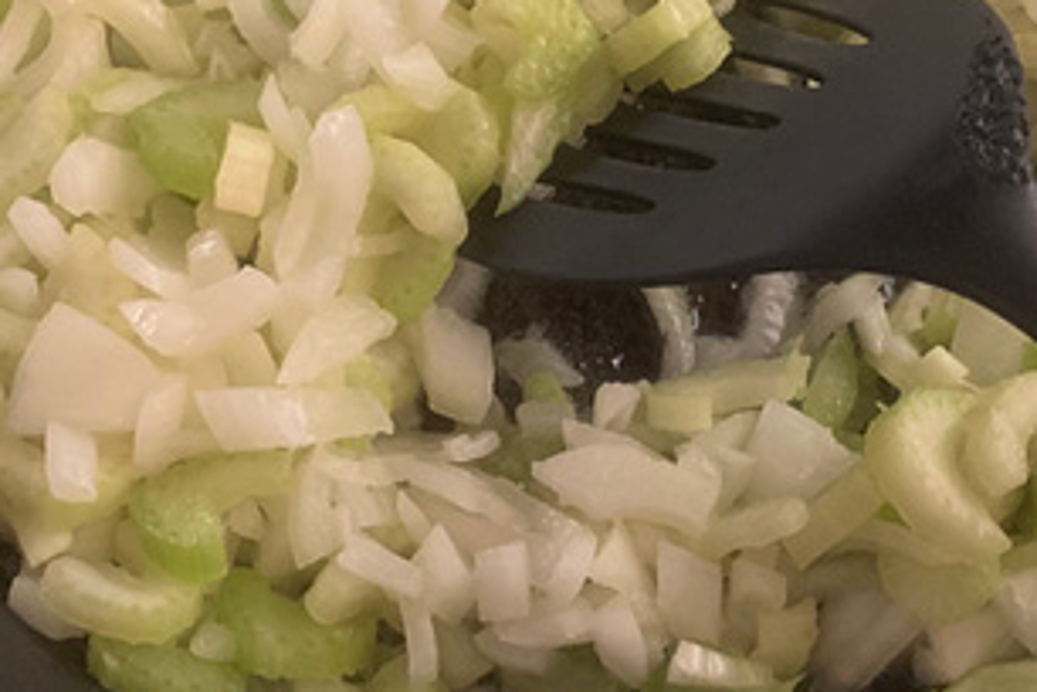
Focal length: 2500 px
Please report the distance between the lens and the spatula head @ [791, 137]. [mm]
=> The spatula head @ [791, 137] sits about 385 millimeters away.
